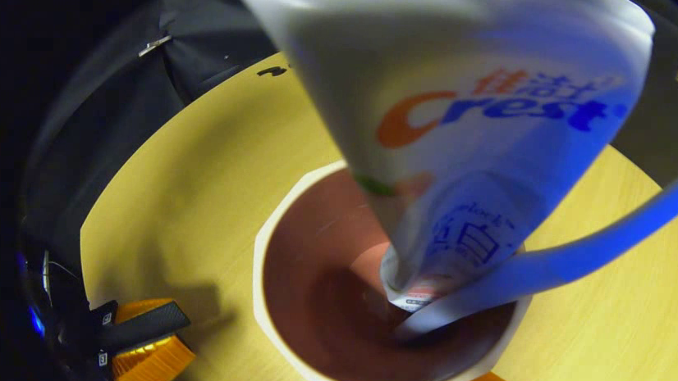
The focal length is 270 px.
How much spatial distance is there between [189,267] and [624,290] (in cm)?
43.4

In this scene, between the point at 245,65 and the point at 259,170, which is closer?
the point at 259,170

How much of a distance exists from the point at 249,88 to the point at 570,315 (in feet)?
1.851

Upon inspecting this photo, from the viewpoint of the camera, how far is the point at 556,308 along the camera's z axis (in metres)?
0.129

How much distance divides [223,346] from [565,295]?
30.0 centimetres

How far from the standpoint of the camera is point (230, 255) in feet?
0.781

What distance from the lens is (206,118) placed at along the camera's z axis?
1.348 ft

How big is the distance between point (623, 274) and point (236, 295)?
358mm

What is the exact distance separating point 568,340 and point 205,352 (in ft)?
1.057

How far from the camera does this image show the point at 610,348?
0.084 m

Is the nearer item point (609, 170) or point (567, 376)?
point (567, 376)

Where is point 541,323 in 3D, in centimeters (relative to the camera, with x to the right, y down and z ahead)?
(14.5, 10.9, 12.7)

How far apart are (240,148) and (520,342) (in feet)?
1.246

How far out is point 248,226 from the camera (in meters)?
0.252

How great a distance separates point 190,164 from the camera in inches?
13.75

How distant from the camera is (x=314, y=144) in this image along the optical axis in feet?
0.962

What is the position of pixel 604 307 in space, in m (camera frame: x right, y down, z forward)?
(0.210, 0.100, 0.109)

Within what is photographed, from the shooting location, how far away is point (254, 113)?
0.374 m

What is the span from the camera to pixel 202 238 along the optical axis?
0.263 metres

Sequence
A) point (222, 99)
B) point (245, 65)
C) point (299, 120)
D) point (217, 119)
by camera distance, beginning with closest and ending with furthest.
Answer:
point (299, 120) → point (217, 119) → point (222, 99) → point (245, 65)

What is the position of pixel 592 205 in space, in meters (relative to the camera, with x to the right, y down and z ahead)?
(0.235, 0.003, 0.165)

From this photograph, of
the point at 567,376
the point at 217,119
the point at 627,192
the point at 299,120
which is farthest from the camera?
the point at 217,119

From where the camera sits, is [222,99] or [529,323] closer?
[529,323]
